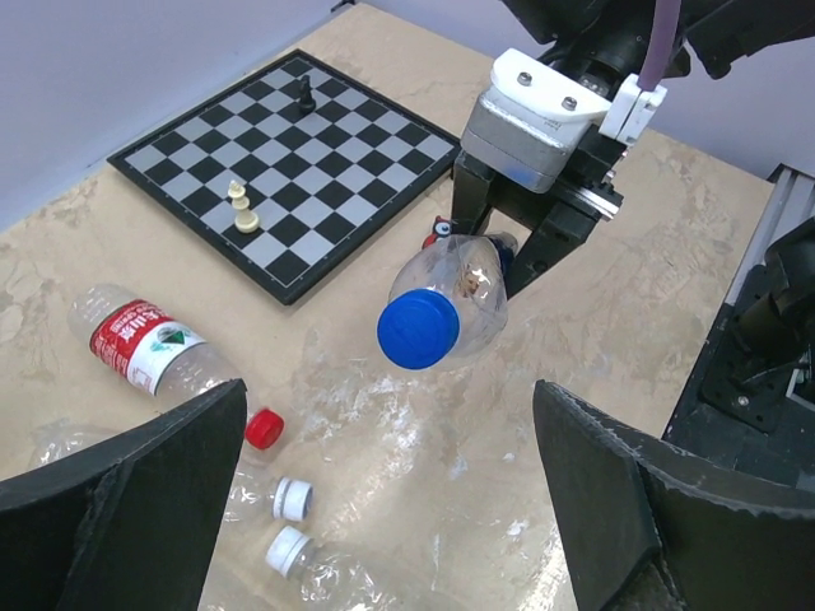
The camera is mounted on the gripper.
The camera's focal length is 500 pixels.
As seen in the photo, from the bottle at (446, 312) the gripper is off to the left.
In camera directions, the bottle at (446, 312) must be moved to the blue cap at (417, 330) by 12 mm to the left, 7 mm down and 1 mm back.
